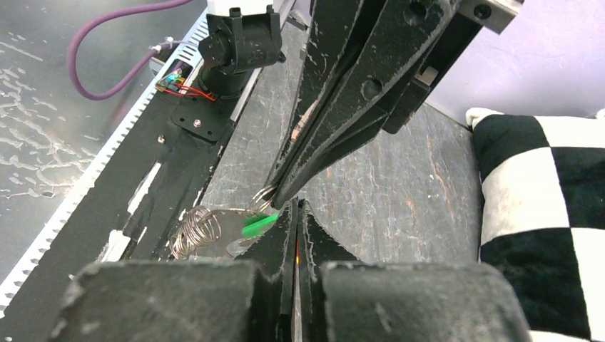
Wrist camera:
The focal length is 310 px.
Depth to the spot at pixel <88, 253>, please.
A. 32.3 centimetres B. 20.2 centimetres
A
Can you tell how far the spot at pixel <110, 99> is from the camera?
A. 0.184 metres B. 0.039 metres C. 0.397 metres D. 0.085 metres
C
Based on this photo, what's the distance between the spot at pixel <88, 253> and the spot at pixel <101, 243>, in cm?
1.5 centimetres
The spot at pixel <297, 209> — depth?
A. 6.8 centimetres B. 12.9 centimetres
B
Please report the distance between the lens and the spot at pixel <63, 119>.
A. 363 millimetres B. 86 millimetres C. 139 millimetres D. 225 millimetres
A
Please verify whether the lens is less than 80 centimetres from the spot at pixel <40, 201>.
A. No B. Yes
B
